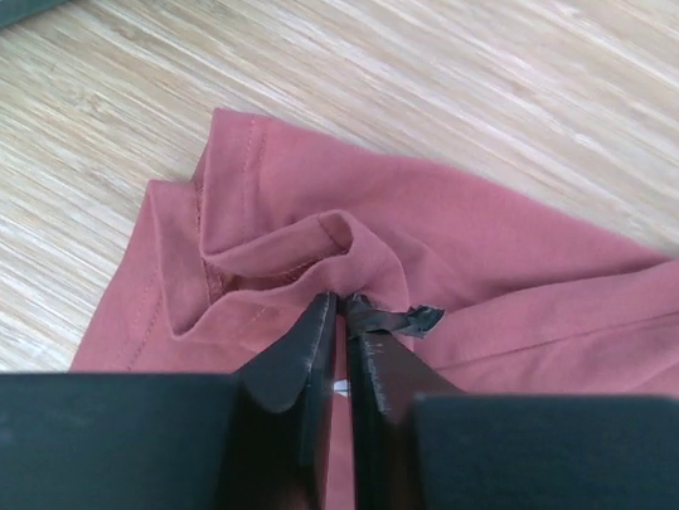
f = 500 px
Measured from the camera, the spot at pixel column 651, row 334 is 18.5cm away.
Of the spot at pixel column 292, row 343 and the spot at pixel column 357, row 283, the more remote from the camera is the spot at pixel column 357, row 283.
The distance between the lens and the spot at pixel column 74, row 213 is 18.9cm.
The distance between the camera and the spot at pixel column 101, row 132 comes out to 19.4cm.
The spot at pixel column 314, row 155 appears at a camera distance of 18.6cm.
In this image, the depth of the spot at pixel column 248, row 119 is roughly 18.7cm.
